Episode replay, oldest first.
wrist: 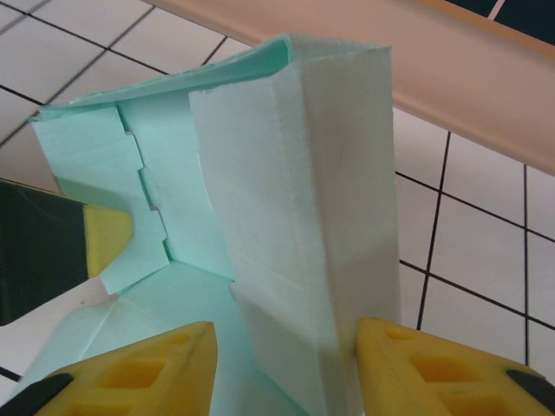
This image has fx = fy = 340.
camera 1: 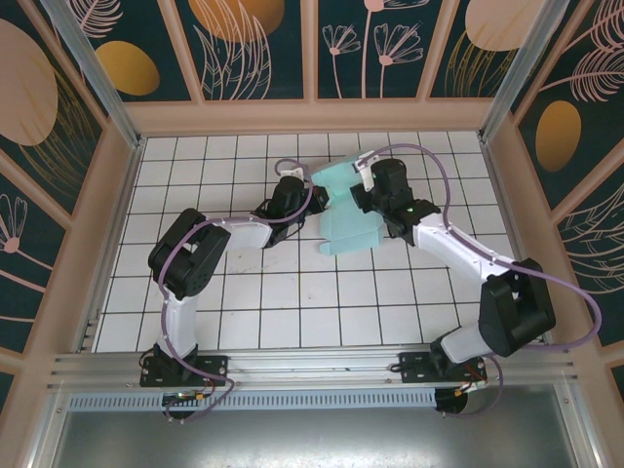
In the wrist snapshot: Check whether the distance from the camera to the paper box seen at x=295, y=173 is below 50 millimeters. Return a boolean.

False

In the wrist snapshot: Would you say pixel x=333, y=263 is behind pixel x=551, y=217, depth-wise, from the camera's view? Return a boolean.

False

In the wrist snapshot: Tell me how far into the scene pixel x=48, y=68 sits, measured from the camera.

352 millimeters or so.

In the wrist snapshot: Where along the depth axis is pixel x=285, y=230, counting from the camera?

Around 85 millimeters.

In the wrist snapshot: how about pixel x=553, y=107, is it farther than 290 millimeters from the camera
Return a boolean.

True

